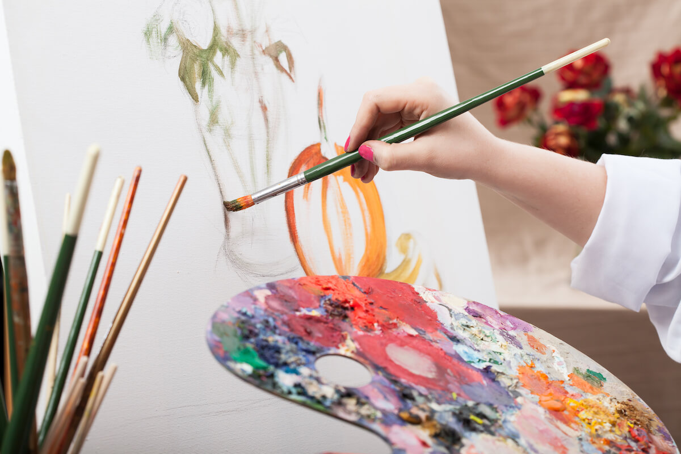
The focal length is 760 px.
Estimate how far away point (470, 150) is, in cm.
57.0
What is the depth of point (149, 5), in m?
0.551
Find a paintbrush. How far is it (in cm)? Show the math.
Location: (408, 130)
Endpoints: (228, 210), (609, 41)
Apparent size = sqrt((609 - 228)^2 + (210 - 41)^2) = 417 px
True size ≈ 30.0 cm
Distance from the camera = focal length * true size / apparent size = 760 * 30.0 / 417 = 54.7 cm
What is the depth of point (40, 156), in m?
0.491
